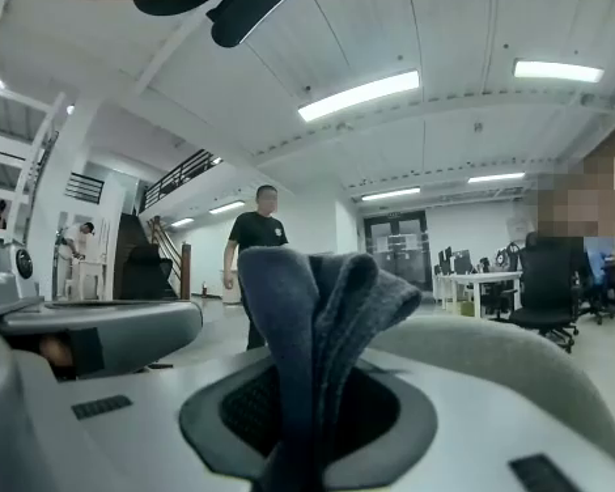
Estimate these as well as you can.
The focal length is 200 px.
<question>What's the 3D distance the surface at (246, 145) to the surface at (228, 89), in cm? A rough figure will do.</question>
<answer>109 centimeters</answer>
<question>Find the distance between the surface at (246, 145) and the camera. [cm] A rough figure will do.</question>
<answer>291 centimeters</answer>
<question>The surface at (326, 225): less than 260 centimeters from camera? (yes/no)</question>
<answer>No</answer>
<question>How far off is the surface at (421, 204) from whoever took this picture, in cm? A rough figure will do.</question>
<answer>465 centimeters</answer>
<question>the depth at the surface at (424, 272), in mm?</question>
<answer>4769 millimeters</answer>
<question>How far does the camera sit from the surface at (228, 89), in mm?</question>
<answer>1829 millimeters</answer>
